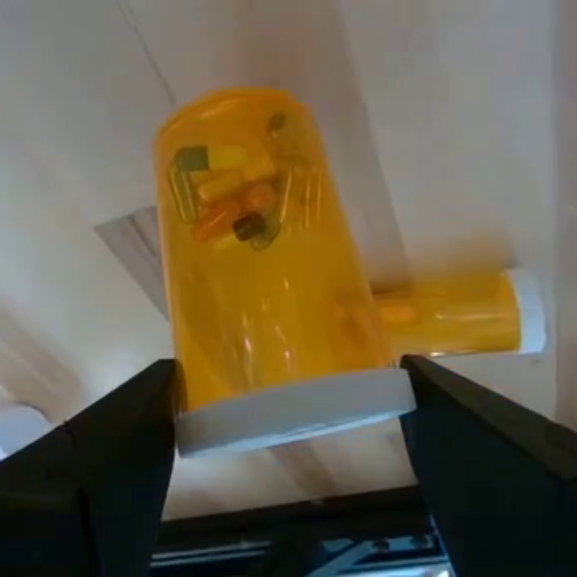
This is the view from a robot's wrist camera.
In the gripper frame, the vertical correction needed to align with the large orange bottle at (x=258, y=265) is 3 centimetres up.
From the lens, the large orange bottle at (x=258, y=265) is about 10 centimetres away.
